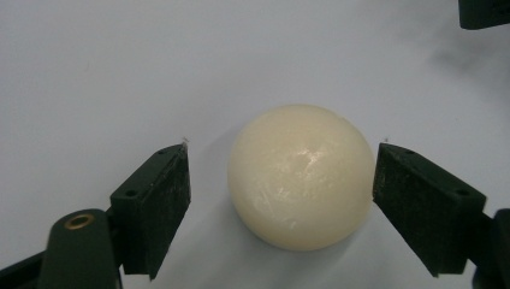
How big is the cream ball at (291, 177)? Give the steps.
Real span ≈ 6.1 cm
Endpoints: (227, 177), (372, 177)
Span in the image = 372 − 227 = 145 px
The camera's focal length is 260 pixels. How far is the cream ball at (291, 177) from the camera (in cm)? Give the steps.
Distance from the camera = focal length × real span / span in the image = 260 × 6.1 / 145 = 10.9 cm
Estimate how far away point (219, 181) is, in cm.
14.5
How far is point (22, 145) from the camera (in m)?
0.157
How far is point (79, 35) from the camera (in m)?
0.207
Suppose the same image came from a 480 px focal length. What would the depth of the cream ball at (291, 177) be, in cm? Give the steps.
Distance from the camera = focal length × real span / span in the image = 480 × 6.1 / 145 = 20.2 cm
